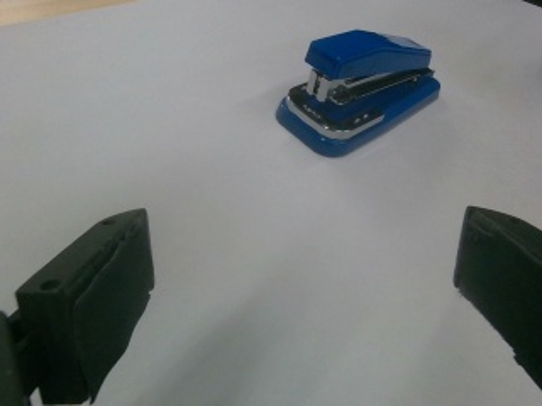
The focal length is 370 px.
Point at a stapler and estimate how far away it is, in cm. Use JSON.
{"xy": [371, 85], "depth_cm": 23.7}
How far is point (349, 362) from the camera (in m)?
0.147
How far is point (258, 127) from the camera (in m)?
0.234
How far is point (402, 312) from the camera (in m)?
0.164
